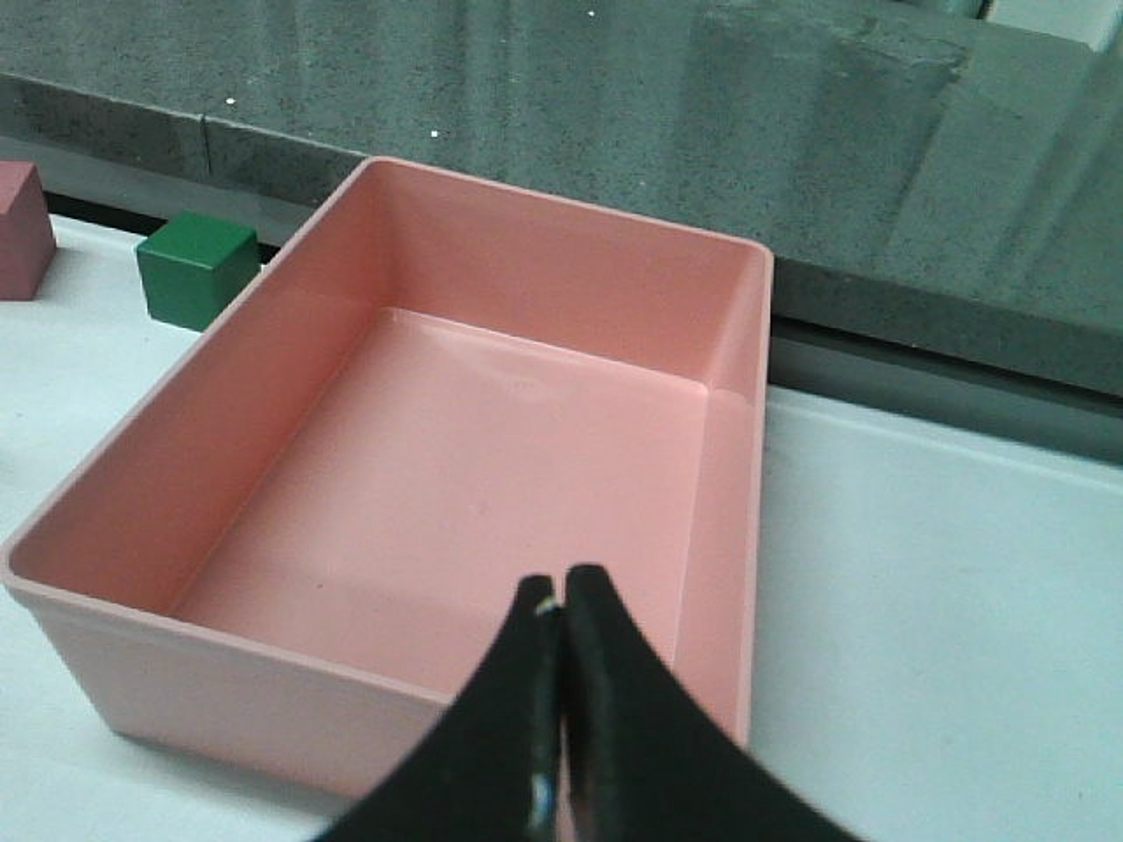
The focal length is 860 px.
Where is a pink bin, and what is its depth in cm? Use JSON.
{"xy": [478, 385], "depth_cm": 51.5}
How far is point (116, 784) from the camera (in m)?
0.32
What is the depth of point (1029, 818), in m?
0.36
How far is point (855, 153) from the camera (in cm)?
63.3
